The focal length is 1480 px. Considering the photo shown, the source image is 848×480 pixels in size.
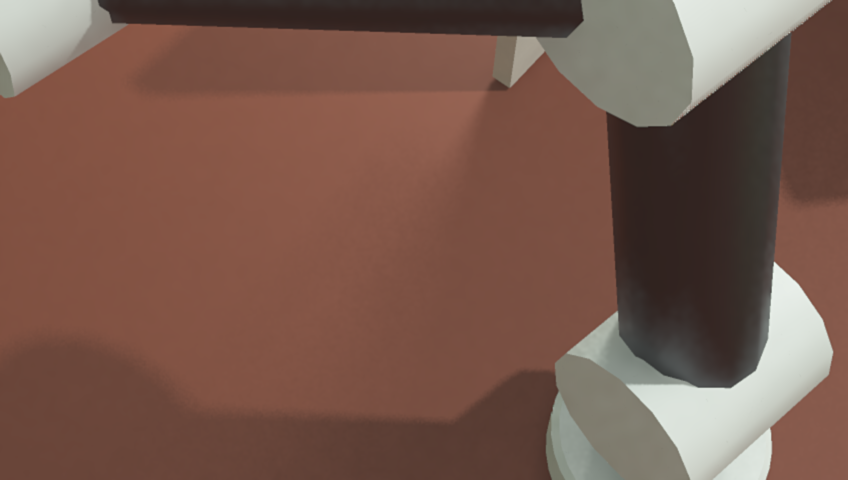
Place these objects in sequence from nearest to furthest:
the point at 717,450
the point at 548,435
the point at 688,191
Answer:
the point at 688,191, the point at 717,450, the point at 548,435

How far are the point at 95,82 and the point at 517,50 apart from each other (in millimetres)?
268

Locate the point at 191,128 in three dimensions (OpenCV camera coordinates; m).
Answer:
(-0.145, -0.070, 0.924)

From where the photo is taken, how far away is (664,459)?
688 millimetres

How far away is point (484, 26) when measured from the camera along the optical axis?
527mm

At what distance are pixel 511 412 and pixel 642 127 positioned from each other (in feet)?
1.045

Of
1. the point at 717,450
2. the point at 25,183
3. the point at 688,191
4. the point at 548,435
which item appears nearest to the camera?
the point at 688,191

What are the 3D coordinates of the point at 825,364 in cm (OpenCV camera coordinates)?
(19.4, 6.0, 71.4)

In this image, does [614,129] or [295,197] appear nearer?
[614,129]

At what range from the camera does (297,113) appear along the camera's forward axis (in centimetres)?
93.1

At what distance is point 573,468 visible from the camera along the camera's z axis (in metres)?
0.788

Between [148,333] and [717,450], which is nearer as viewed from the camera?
[717,450]

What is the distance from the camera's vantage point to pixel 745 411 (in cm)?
68.7

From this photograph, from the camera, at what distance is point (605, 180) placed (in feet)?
3.001

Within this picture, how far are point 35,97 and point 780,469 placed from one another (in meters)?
0.506

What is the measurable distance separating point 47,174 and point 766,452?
456 mm

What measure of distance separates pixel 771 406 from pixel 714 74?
256 mm

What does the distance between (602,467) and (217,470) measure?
0.212 metres

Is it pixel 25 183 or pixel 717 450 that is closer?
pixel 717 450

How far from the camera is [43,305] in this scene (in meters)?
0.863

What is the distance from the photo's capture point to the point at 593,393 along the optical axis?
2.324 feet

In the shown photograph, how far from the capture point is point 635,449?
0.709m

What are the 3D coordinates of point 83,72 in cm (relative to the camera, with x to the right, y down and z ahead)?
(-21.7, -10.7, 94.1)
